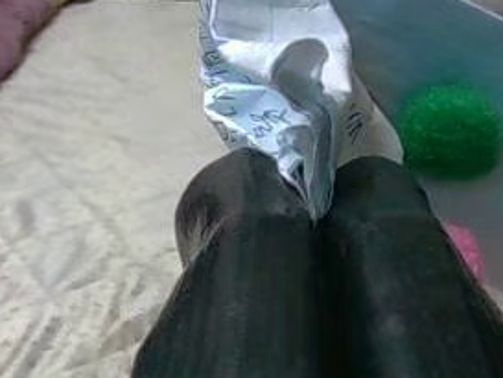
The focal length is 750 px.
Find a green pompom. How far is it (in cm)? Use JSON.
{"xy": [452, 126], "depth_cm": 13.3}
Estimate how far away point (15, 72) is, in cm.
112.3
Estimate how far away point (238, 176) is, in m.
0.083
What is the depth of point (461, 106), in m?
0.132
